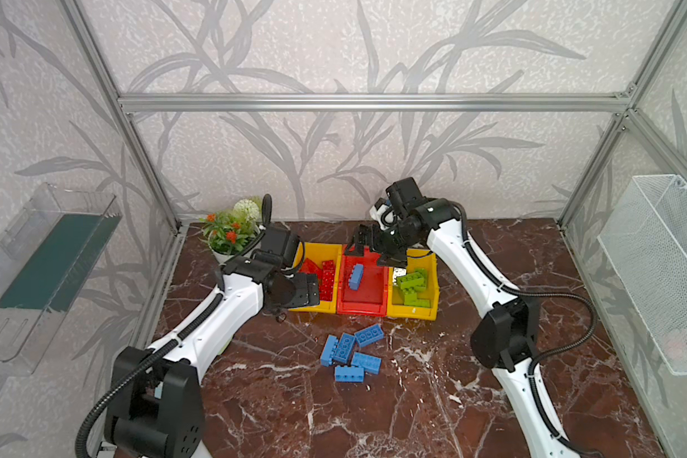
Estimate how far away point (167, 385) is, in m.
0.45
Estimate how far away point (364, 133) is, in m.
1.05
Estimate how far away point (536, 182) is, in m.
1.18
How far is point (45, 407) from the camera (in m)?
0.77
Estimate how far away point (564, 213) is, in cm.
123.8
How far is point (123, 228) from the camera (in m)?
1.03
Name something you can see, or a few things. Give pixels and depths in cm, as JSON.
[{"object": "blue lego brick", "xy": [371, 364], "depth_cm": 93.2}, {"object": "blue lego brick", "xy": [349, 373], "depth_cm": 90.6}, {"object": "blue lego brick tilted", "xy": [341, 352], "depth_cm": 94.4}, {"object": "blue lego brick", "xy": [367, 337], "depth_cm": 96.6}, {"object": "green lego brick", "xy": [413, 283], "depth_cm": 104.3}, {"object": "blue lego brick", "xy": [331, 340], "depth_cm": 95.1}]
